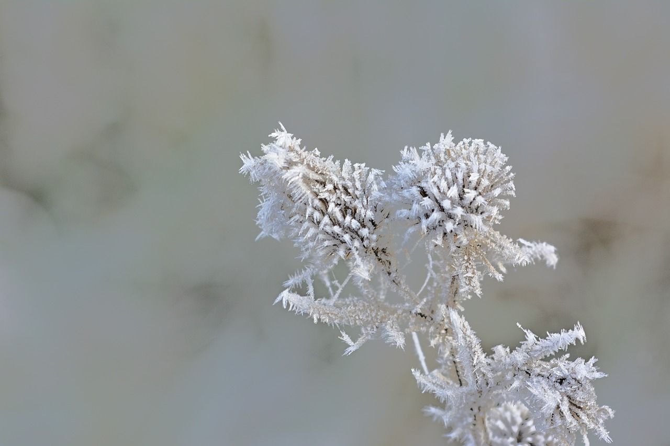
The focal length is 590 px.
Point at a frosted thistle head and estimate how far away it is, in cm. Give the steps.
Position in the image: (317, 204)
Edges: (243, 155), (387, 266)
Apparent span = √((387 - 243)² + (266 - 155)²) = 182 px
Actual span ≈ 3.0 cm
Depth = focal length × actual span / apparent span = 590 × 3.0 / 182 = 9.7 cm
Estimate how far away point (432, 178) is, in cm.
9.5
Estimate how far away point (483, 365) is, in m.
0.107
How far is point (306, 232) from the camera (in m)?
0.099
